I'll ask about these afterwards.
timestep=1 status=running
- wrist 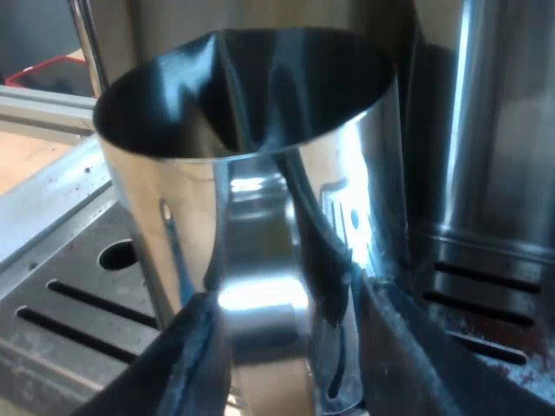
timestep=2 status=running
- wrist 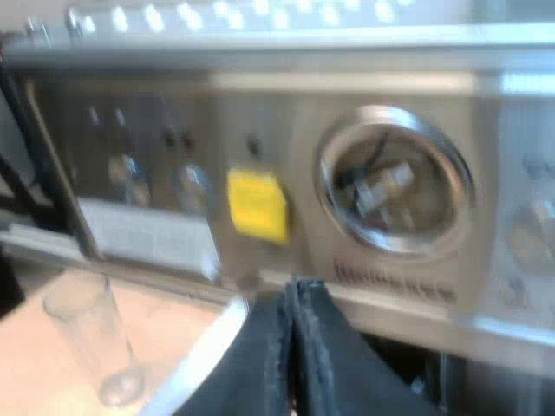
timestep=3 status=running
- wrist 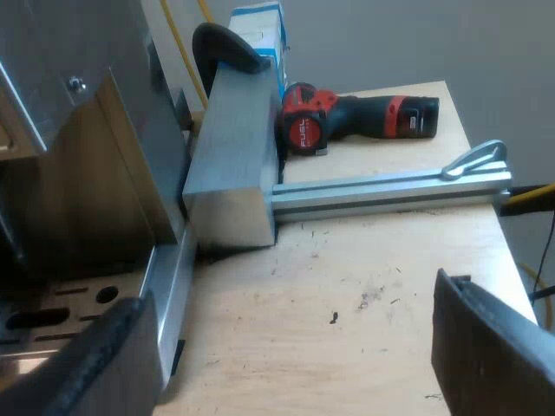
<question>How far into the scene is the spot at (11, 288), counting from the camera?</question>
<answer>The spot at (11, 288) is at a depth of 48.1 cm.</answer>
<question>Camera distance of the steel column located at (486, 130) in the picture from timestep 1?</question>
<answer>The distance from the camera to the steel column located at (486, 130) in the picture from timestep 1 comes out to 18.7 cm.</answer>
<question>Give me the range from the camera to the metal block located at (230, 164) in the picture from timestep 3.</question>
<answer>From the look of it, the metal block located at (230, 164) in the picture from timestep 3 is 53.1 cm from the camera.</answer>
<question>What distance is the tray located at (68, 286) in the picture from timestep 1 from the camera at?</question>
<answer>The estimated depth of the tray located at (68, 286) in the picture from timestep 1 from the camera is 21.8 cm.</answer>
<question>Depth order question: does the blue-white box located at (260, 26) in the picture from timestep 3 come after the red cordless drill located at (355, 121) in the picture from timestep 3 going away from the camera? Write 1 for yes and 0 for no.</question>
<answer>1</answer>
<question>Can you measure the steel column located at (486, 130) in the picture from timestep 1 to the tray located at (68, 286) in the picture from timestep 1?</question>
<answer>The tray located at (68, 286) in the picture from timestep 1 lies at a distance from the steel column located at (486, 130) in the picture from timestep 1 of about 17.2 cm.</answer>
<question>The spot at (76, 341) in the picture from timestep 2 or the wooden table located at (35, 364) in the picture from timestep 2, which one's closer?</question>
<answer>In the depth comparison of the wooden table located at (35, 364) in the picture from timestep 2 and the spot at (76, 341) in the picture from timestep 2, the closer one is the spot at (76, 341) in the picture from timestep 2.</answer>
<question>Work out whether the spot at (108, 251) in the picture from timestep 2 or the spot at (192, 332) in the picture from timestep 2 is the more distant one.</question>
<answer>Out of the spot at (108, 251) in the picture from timestep 2 and the spot at (192, 332) in the picture from timestep 2, the one further from the camera is the spot at (192, 332) in the picture from timestep 2.</answer>
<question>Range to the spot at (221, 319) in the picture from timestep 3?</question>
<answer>The spot at (221, 319) in the picture from timestep 3 has a depth from the camera of 48.3 cm.</answer>
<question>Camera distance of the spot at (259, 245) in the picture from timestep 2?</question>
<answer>The distance from the camera to the spot at (259, 245) in the picture from timestep 2 is 20.2 cm.</answer>
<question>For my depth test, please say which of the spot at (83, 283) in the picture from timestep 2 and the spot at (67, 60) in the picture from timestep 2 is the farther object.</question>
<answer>Of the pair the spot at (83, 283) in the picture from timestep 2 and the spot at (67, 60) in the picture from timestep 2, the one farther out is the spot at (83, 283) in the picture from timestep 2.</answer>
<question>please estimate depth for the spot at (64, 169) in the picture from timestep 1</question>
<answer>The spot at (64, 169) in the picture from timestep 1 is at a depth of 30.9 cm.</answer>
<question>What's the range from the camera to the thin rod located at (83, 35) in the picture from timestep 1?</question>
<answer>The image puts the thin rod located at (83, 35) in the picture from timestep 1 at a depth of 23.7 cm.</answer>
